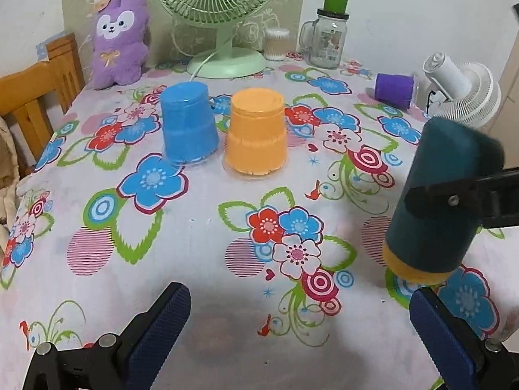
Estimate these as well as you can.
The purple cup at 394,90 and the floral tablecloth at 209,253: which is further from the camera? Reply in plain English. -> The more distant is the purple cup.
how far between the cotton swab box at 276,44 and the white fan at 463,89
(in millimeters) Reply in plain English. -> My estimate is 600 mm.
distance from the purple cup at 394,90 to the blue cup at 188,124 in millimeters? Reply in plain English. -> That's roughly 370 mm.
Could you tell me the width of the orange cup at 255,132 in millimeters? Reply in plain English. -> Best guess: 60 mm.
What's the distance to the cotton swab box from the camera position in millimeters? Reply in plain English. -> It's about 528 mm away.
